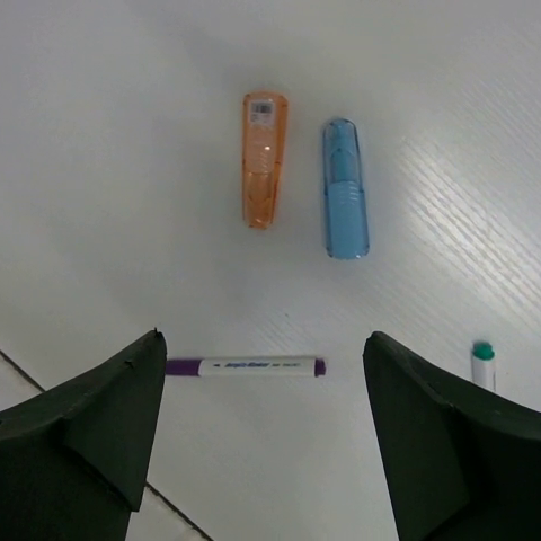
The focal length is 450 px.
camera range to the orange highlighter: 0.279 m
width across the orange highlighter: 0.026 m
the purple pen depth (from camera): 0.325 m
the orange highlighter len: 0.084 m
